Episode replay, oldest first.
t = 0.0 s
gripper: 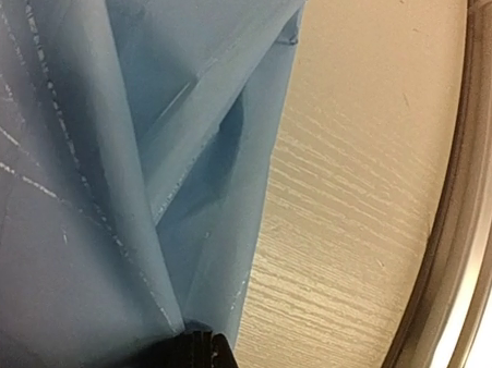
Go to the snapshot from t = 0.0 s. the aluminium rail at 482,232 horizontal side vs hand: Right.
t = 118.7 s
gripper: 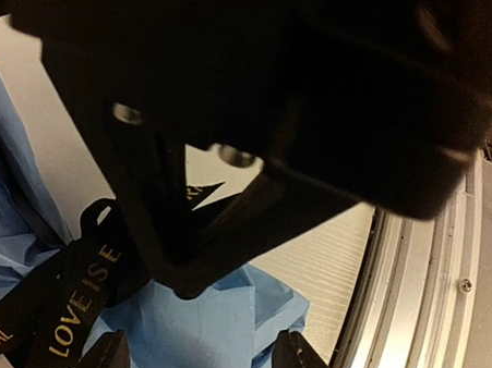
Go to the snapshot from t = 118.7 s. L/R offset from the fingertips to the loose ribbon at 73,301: 6.0 cm to the left.
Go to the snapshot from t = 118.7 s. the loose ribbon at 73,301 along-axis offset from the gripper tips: 4.7 cm.
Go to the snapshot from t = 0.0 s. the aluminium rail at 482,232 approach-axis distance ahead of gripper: 2.6 cm.
